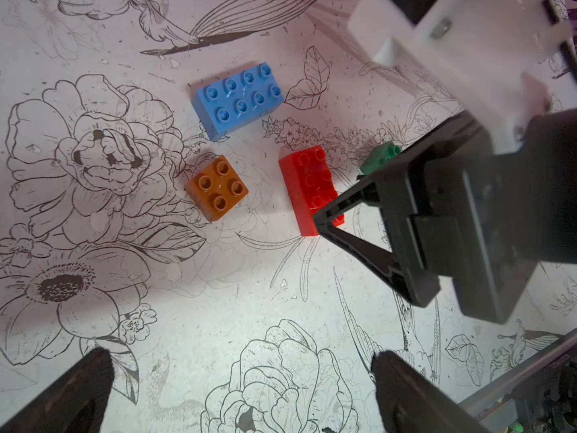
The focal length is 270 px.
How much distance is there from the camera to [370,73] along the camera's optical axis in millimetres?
294

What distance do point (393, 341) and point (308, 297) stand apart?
0.335ft

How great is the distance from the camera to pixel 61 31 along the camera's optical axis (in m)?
0.15

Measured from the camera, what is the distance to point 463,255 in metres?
0.12

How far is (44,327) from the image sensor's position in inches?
5.50

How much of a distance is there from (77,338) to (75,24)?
0.19 meters

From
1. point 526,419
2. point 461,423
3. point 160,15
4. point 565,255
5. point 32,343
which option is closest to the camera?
point 461,423

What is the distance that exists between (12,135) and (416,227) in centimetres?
22.5

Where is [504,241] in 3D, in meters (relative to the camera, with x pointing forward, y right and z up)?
(0.122, 0.083, -0.009)

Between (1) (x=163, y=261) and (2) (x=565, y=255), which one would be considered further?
(1) (x=163, y=261)

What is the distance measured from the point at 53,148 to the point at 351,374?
0.915 feet

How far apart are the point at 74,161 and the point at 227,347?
0.16 metres

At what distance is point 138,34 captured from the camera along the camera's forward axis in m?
0.18

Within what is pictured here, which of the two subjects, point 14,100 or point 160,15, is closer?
point 14,100

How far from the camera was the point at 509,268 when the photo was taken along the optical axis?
12.5 centimetres

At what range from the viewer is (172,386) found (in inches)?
6.81

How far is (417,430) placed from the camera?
8.6 cm

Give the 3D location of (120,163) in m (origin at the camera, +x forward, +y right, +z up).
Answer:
(0.168, -0.114, 0.034)

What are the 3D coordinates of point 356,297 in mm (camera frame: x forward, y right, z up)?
(258, 59, -68)

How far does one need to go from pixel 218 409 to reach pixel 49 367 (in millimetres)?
111

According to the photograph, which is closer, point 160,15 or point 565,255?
point 565,255

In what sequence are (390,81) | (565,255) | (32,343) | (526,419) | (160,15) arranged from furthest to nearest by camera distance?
(526,419) > (390,81) > (160,15) > (32,343) > (565,255)

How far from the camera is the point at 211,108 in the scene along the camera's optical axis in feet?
0.60
